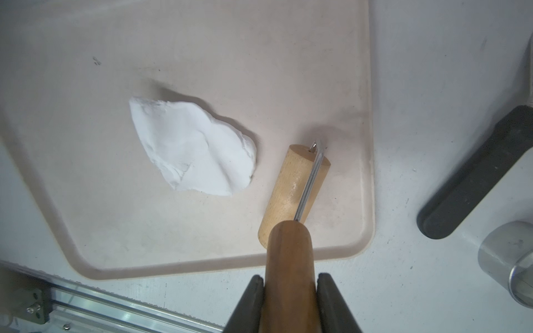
Which direction, left or right from the camera's perspective, does the dough travel if someone pushes it directly away from the wooden roller?
left
If a pointer landed on the wooden roller when it was meant for the dough, which direction would correct it, right or left?
left
